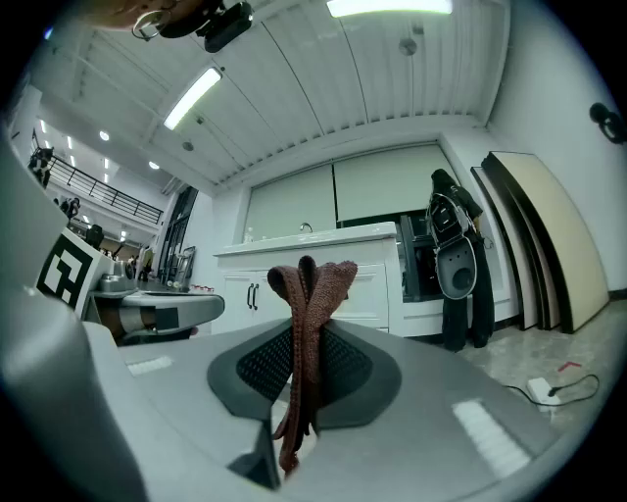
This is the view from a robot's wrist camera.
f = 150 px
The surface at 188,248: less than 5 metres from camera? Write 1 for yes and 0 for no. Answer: 1
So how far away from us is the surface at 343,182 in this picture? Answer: 2.13 metres
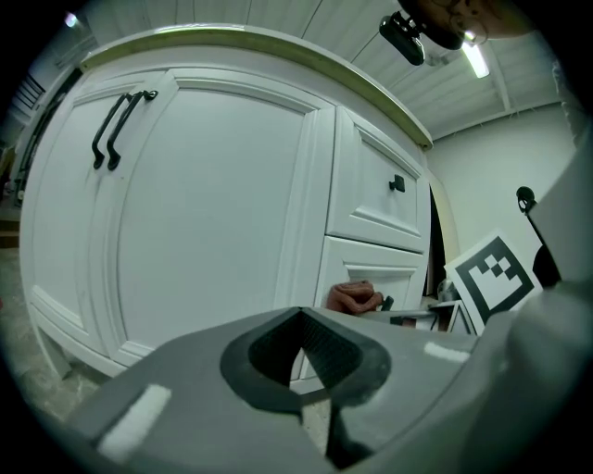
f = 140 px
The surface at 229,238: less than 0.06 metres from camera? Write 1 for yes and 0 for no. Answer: 0
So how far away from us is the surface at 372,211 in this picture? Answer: 0.20 metres
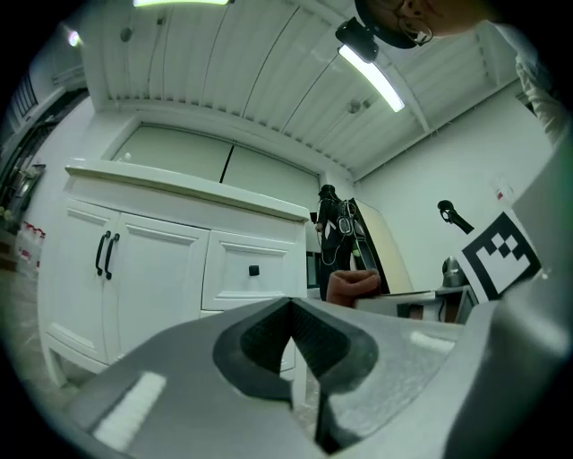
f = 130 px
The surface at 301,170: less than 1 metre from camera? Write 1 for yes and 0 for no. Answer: 0
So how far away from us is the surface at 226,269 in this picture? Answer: 0.36 metres
